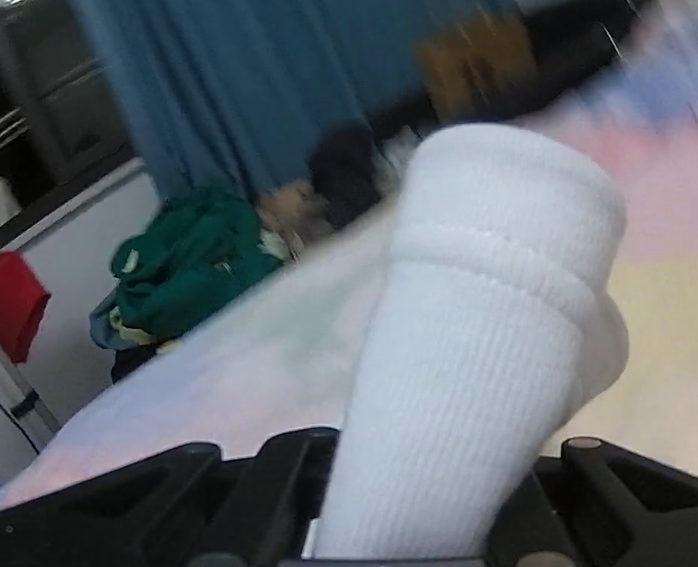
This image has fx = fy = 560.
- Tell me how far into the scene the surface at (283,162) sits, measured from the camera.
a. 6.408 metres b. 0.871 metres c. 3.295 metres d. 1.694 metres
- d
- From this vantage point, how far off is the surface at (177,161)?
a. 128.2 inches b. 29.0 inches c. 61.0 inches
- c
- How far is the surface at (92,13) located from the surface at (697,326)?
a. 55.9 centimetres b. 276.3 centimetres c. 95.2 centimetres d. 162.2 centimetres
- d
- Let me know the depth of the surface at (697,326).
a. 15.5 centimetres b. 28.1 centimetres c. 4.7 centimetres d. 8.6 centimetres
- b
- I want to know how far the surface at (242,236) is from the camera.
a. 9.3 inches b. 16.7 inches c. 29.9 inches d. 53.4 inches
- d
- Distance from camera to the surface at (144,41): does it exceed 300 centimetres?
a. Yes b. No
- b
